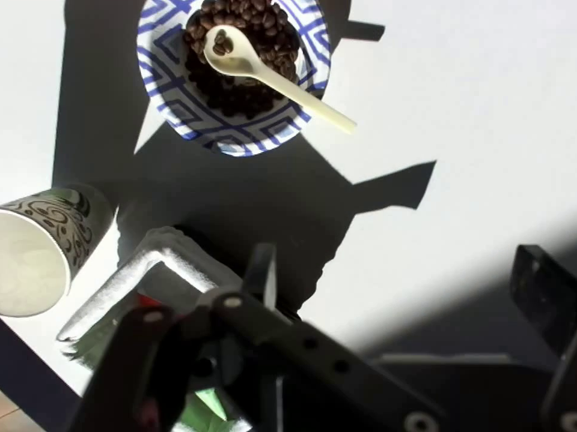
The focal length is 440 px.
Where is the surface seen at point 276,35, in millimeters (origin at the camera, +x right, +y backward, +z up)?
(-9, -366, 150)

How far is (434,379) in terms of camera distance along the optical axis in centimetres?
8.9

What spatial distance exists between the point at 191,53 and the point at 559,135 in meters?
0.336

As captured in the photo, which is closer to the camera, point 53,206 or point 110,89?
point 53,206

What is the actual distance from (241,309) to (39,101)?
380 millimetres

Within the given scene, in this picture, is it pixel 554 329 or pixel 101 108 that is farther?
pixel 101 108

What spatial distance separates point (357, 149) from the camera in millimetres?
407

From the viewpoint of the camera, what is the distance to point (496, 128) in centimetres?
39.6

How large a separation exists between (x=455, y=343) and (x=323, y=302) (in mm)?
156

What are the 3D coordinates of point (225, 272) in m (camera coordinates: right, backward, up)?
(-0.054, -0.381, -0.049)

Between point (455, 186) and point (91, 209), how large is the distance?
333 millimetres

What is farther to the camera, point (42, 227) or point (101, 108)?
point (101, 108)

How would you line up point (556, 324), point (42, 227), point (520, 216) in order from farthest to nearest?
point (520, 216), point (42, 227), point (556, 324)

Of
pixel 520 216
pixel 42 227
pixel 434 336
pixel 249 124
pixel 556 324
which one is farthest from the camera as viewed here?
pixel 434 336

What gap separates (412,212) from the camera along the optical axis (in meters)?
0.426

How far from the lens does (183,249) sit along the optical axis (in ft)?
1.170

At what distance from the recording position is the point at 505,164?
40.7 cm

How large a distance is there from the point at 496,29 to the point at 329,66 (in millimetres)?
148

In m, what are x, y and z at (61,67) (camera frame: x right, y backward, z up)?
(-0.197, -0.393, 0.129)

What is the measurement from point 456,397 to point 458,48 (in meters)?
0.360

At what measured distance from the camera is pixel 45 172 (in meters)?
0.427

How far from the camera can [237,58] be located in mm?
372

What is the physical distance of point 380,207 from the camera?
426mm
